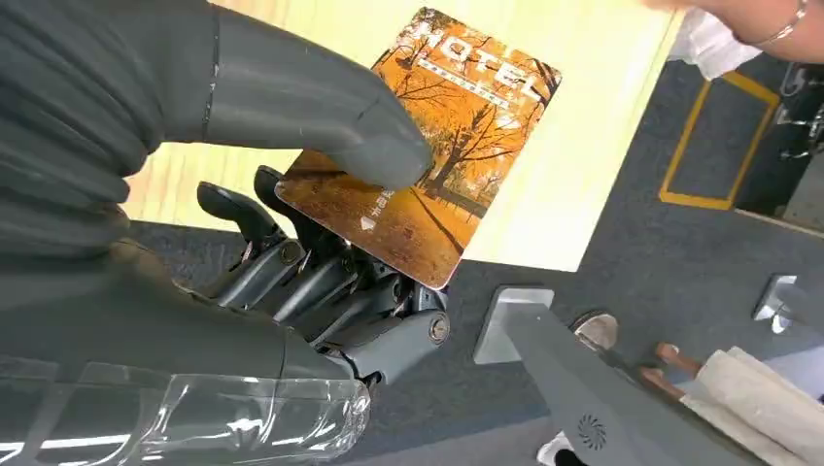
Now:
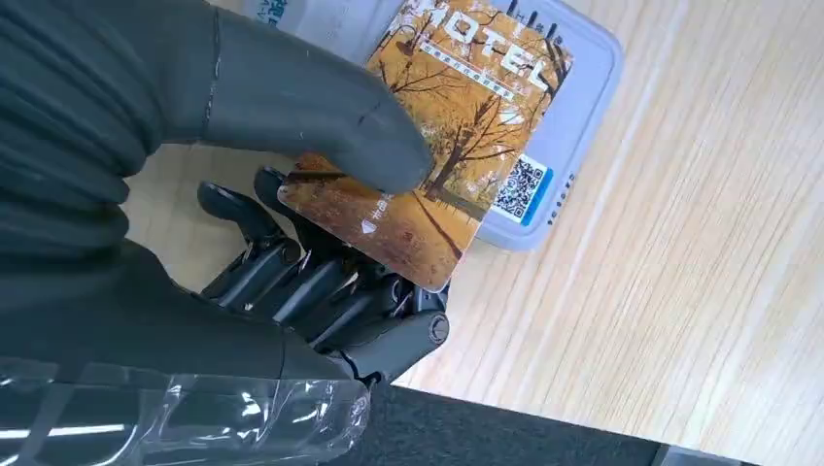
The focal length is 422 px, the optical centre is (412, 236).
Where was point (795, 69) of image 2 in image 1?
out of view
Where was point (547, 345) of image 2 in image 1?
[204, 173]
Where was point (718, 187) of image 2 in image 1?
[320, 42]
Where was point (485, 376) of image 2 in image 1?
[155, 201]
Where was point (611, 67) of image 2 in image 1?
out of view
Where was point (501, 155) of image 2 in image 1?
moved
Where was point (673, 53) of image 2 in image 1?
out of view
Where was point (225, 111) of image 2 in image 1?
moved
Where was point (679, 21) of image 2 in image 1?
out of view
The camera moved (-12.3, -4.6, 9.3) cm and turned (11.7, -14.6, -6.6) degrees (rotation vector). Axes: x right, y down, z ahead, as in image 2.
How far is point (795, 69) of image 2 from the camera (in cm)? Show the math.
Match in image 1: out of view, so can't triangulate
Depth ~ 19.5 cm
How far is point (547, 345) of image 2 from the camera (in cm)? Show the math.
Match in image 1: (204, 173)
Lens distortion: small
Corrected for the turn = (204, 173) rotated by (-11.7, 14.6, 6.6) degrees = (330, 246)
Shift in x = 330 - 547 = -217 px
Pixels from centre = 330 - 412 = -82 px
Depth = (focal length * move right - pixels from centre * move ahead) / shift = (422 * (-12.3) - (-82) * 9.3) / (-217) = (-5190.6 - (-762.6)) / (-217) = -4428 / (-217) = 20.4 cm
